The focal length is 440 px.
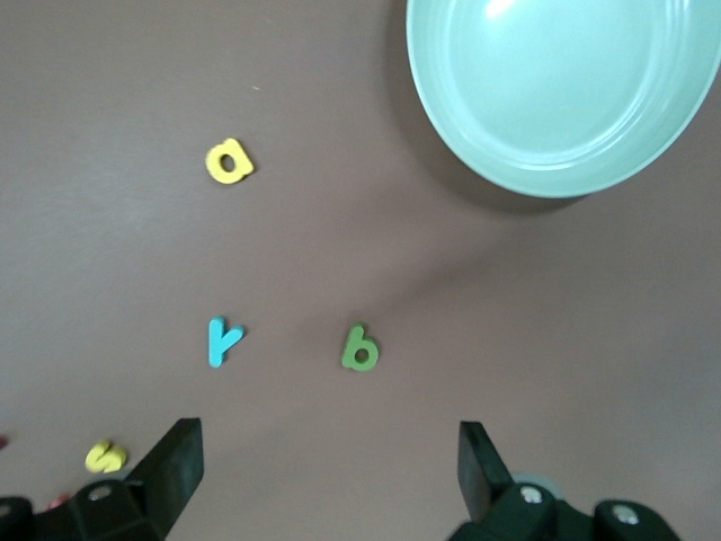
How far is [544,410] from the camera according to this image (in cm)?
34.3

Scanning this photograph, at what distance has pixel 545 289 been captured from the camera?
0.319 metres

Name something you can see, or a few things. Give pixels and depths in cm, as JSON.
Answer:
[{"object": "pale green plate", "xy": [563, 79], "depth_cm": 28.2}]

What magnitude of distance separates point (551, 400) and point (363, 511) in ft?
0.575

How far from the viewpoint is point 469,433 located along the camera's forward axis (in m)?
0.136

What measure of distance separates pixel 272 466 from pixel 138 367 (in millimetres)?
125

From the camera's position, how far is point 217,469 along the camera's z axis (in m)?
0.333

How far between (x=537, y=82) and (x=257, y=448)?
327mm

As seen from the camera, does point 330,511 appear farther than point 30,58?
Yes

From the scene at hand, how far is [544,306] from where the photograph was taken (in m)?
0.322

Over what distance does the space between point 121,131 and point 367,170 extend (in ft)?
0.522

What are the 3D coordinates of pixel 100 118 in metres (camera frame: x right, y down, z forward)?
(-0.165, -0.097, 0.272)

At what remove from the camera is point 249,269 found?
30.0 centimetres

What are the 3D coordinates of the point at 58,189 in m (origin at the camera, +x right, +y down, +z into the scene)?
(-0.198, -0.053, 0.280)

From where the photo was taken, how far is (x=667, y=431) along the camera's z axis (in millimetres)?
357

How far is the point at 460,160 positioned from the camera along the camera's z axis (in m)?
0.294

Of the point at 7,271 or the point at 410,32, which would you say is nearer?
the point at 410,32

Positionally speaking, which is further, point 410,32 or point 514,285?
point 514,285
